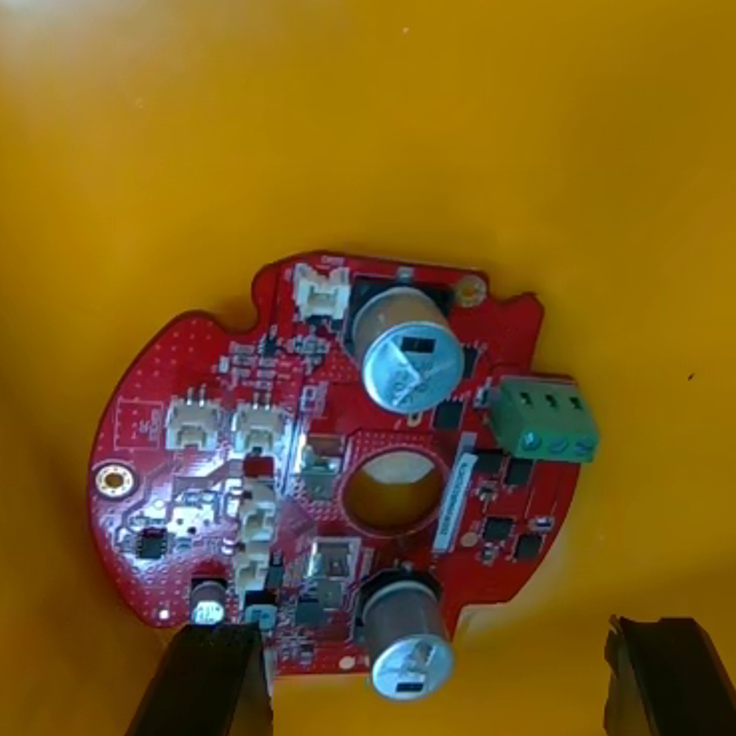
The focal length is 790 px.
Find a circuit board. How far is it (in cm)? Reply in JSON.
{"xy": [250, 465], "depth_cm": 13.7}
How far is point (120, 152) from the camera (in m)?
0.13
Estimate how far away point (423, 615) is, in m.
0.15
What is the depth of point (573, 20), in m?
0.13
